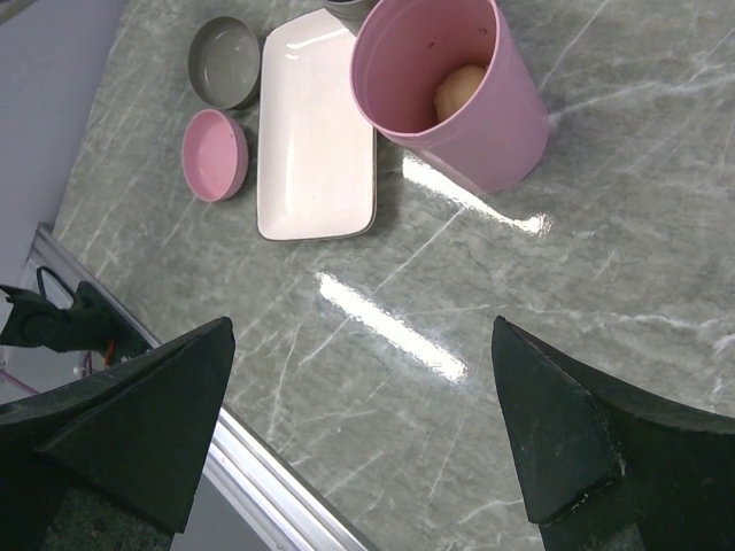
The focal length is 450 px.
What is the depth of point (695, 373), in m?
0.326
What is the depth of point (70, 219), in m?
0.780
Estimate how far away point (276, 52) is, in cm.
52.2
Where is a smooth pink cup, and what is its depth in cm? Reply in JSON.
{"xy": [215, 157], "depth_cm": 58.7}
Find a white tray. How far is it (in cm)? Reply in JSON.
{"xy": [317, 142], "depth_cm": 50.2}
